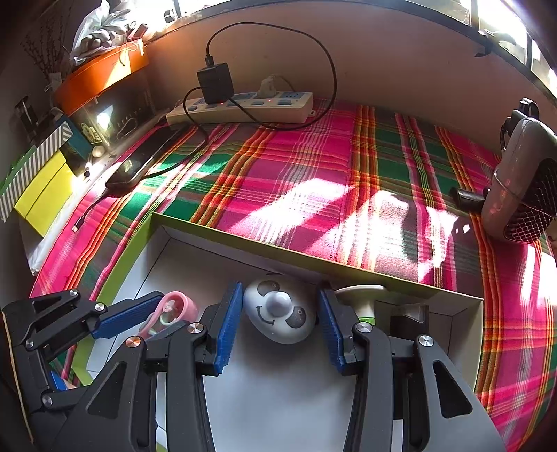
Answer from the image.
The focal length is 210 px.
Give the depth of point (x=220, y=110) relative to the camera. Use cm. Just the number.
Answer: 28.1
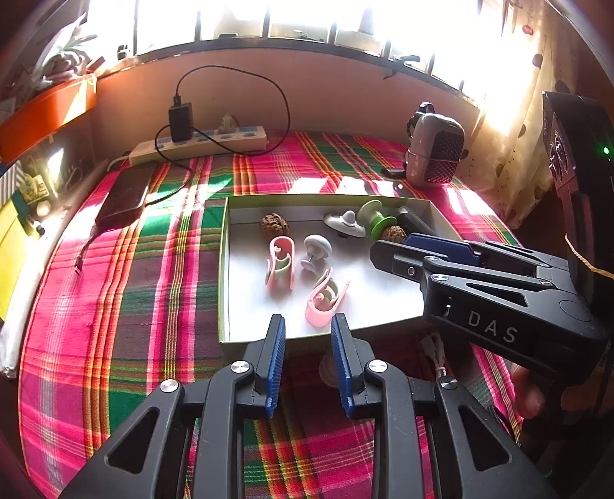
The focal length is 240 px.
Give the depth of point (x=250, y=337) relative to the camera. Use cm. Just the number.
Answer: 16.0
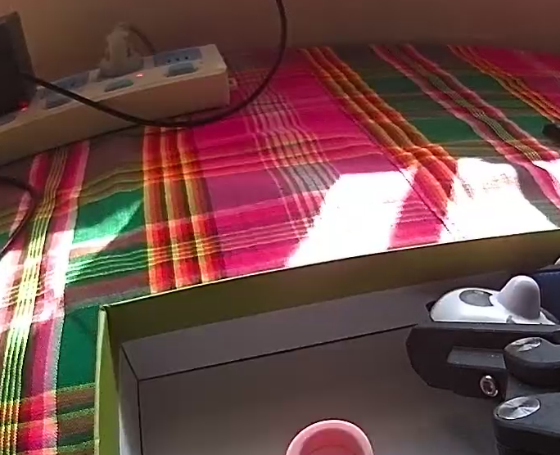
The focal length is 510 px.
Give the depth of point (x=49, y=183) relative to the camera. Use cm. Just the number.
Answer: 27.2
